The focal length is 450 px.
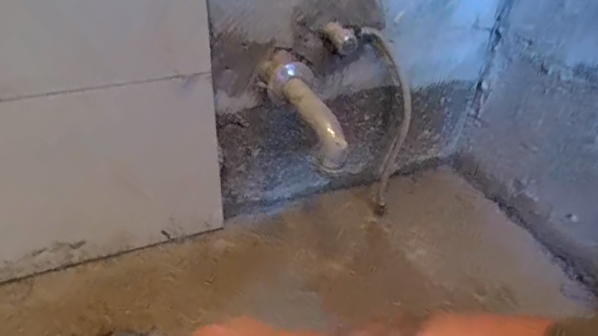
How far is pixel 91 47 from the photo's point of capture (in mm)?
552

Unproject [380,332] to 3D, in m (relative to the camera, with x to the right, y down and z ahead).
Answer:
(0.072, 0.147, 0.400)

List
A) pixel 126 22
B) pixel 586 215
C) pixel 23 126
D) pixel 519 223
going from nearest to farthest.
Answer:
pixel 126 22 < pixel 23 126 < pixel 586 215 < pixel 519 223

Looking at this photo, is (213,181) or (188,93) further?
(213,181)

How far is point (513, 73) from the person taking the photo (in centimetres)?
77.0

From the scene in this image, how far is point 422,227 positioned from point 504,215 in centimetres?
15.2

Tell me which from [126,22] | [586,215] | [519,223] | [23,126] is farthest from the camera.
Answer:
[519,223]

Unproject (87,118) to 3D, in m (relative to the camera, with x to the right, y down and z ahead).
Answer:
(-0.287, -0.067, 0.606)

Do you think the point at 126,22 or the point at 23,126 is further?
the point at 23,126

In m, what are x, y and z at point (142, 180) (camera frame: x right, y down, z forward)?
(-0.238, 0.019, 0.684)

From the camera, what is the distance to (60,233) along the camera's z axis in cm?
68.1

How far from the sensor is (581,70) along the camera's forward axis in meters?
0.672

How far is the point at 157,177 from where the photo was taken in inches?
27.11

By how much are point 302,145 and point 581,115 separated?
1.447ft

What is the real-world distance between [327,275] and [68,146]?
1.509ft

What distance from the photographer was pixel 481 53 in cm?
77.9

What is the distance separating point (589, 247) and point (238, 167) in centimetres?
59.1

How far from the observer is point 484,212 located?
871mm

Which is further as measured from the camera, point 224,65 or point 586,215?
point 586,215

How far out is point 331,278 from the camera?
782 mm

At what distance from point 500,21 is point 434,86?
14.7 centimetres

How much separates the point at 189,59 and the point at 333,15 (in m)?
0.207

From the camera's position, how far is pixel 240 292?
28.96 inches
